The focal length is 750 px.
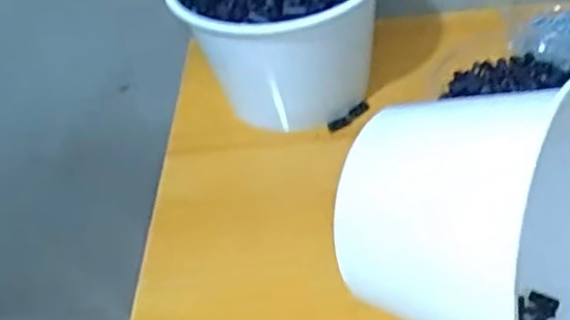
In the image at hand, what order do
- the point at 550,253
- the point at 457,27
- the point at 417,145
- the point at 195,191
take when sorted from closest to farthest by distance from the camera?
the point at 417,145
the point at 550,253
the point at 195,191
the point at 457,27

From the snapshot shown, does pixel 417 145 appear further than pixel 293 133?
No

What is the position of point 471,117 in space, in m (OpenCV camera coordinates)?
(0.101, -0.023, 0.402)

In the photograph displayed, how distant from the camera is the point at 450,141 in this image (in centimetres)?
40.1

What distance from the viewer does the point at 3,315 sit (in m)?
1.062

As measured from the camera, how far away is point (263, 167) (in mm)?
596

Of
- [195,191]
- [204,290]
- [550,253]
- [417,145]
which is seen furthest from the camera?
[195,191]

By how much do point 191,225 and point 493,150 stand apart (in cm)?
25.5

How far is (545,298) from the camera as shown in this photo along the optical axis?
444 mm

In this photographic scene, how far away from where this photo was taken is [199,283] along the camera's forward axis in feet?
1.725

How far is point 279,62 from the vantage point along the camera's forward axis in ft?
2.000

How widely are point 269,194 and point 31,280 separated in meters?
0.547

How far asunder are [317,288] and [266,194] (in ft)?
0.318

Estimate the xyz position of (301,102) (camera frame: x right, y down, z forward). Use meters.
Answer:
(0.014, -0.048, 0.626)

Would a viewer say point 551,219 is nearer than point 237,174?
Yes

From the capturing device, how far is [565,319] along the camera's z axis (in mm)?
434

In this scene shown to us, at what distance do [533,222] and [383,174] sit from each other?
0.108 m

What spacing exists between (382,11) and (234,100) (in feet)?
0.599

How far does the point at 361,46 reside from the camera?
1.986 ft

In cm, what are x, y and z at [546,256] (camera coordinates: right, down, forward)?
(16.0, 5.9, 44.6)

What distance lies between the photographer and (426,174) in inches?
15.77

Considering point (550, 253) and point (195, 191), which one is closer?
point (550, 253)

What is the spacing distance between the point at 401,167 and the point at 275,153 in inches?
8.32
